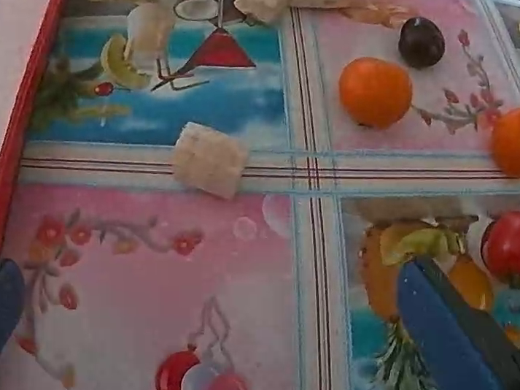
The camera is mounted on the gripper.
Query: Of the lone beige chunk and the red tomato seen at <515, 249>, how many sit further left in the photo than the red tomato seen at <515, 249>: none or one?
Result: one
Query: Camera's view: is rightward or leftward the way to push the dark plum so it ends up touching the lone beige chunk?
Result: leftward
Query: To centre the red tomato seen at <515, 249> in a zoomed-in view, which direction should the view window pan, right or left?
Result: right
